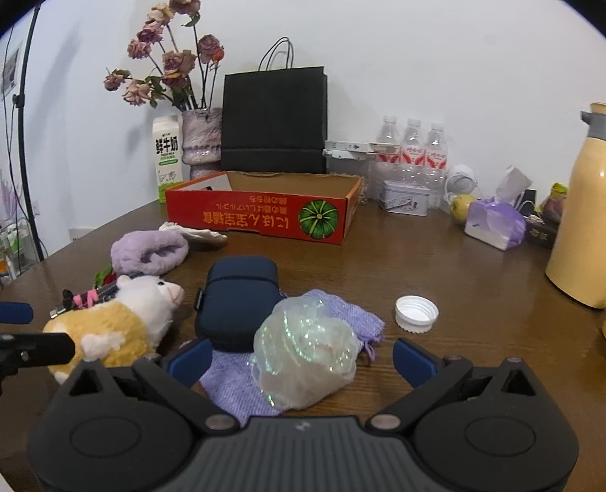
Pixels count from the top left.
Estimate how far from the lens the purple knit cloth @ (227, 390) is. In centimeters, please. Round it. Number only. 17
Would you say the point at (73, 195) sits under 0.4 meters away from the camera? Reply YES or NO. NO
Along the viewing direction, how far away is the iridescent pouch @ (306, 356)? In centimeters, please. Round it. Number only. 14
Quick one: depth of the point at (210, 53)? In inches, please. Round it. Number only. 18
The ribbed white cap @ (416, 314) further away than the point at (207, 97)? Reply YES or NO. NO
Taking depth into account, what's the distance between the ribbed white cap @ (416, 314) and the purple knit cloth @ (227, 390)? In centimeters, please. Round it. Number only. 17
